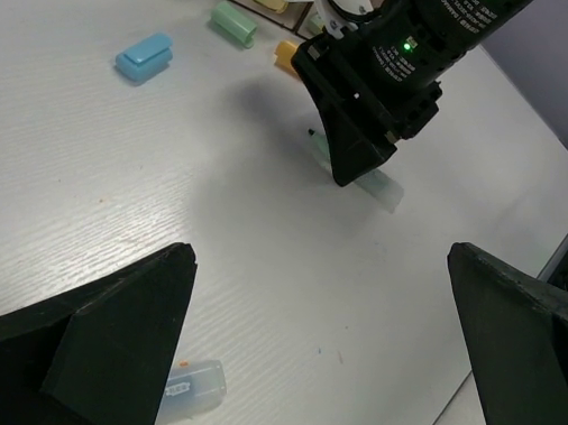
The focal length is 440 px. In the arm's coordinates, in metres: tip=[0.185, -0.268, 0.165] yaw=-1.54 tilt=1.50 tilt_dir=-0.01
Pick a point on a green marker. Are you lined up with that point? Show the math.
Green marker: at (232, 24)
Spot straight below the gripper: (212, 357)
Gap right in the image ≈ -0.031 m (measured parallel to the ground, though from here the point appears right of the landing spot)
Gap up in the image ≈ 0.283 m
Image right, in the arm's axes = (cos(yaw), sin(yaw)) = (cos(-1.54), sin(-1.54)) = (0.031, -1.000)
Image up, in the arm's axes = (-sin(yaw), cos(yaw)) = (1.000, 0.031)
Move = gap right × image right + gap up × image up = -0.031 × (0.031, -1.000) + 0.283 × (1.000, 0.031) = (0.282, 0.040) m
Target = tip + move = (0.185, -0.268) + (0.282, 0.040) = (0.467, -0.228) m
Length of the move = √(0.282² + 0.040²) = 0.285 m
Lined up (within 0.02 m)? 0.285 ≥ 0.02, so no
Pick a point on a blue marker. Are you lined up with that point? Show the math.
Blue marker: at (144, 55)
Spot straight below the gripper: (212, 357)
Gap right in the image ≈ -0.088 m
Gap up in the image ≈ 0.205 m
Image right, in the arm's axes = (cos(yaw), sin(yaw)) = (cos(-1.54), sin(-1.54)) = (0.031, -1.000)
Image up, in the arm's axes = (-sin(yaw), cos(yaw)) = (1.000, 0.031)
Move = gap right × image right + gap up × image up = -0.088 × (0.031, -1.000) + 0.205 × (1.000, 0.031) = (0.202, 0.094) m
Target = tip + move = (0.185, -0.268) + (0.202, 0.094) = (0.387, -0.174) m
Length of the move = √(0.202² + 0.094²) = 0.223 m
Lined up (within 0.02 m)? 0.223 ≥ 0.02, so no
